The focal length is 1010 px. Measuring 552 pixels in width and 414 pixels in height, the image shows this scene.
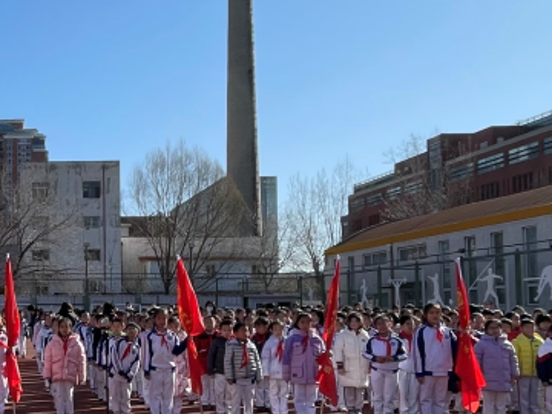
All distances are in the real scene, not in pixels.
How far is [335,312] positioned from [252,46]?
53.8 metres

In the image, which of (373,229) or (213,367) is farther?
(373,229)

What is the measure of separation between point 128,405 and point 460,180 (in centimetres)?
6919

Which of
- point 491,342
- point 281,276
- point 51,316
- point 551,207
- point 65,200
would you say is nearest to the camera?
point 491,342

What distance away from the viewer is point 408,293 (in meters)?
35.3

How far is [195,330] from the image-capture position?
12428 millimetres

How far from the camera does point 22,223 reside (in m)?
52.4

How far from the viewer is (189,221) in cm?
5397

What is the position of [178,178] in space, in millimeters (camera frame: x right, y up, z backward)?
(-5255, 1531, -54493)

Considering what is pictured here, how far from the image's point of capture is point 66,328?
13968 mm

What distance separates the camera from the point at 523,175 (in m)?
83.8

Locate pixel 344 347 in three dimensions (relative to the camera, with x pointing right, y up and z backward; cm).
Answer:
(102, -219, -1620)

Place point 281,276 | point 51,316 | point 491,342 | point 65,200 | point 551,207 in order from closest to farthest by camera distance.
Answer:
point 491,342 < point 51,316 < point 551,207 < point 281,276 < point 65,200

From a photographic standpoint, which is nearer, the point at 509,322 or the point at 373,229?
the point at 509,322

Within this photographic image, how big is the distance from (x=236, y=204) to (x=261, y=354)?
39.8 metres

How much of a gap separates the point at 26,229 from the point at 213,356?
41.3 m

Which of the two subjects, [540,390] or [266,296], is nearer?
[540,390]

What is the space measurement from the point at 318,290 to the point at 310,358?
3005 centimetres

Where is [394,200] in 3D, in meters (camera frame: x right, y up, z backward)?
(8.02, 0.46, -73.43)

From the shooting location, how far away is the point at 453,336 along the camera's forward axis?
47.9 feet

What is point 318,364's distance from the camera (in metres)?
14.5

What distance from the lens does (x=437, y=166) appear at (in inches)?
3075

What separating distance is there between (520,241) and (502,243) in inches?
32.4
